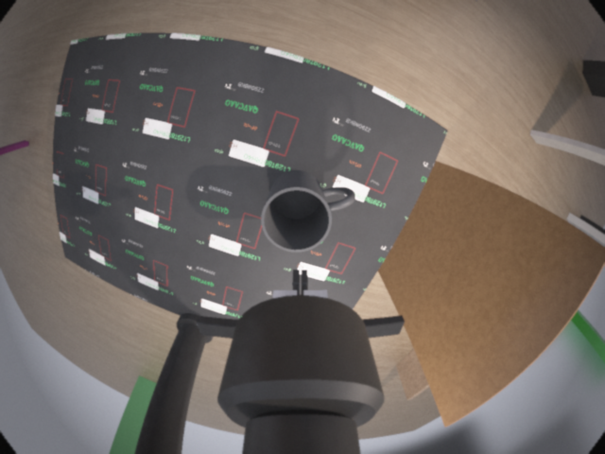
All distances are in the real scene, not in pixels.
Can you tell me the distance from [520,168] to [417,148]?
4.323ft

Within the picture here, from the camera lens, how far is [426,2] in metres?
0.553

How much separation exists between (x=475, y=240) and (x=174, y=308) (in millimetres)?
792

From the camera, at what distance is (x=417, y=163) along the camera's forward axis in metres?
0.307

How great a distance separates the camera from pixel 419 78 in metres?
0.737

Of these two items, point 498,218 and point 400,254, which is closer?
point 498,218

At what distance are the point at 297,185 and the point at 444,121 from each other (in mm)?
978

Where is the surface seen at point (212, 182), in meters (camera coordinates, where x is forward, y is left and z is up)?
(0.313, 0.133, 0.066)

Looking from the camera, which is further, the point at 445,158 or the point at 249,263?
the point at 445,158

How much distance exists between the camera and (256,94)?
10.34 inches

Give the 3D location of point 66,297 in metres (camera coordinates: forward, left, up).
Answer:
(1.284, 2.331, -0.696)

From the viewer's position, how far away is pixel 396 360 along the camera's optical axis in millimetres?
1575

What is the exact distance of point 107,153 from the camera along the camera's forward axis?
0.278 m

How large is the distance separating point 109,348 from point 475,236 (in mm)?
3123

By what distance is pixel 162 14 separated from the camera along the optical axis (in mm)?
553

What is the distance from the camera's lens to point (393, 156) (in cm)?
30.3

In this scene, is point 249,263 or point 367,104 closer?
point 367,104
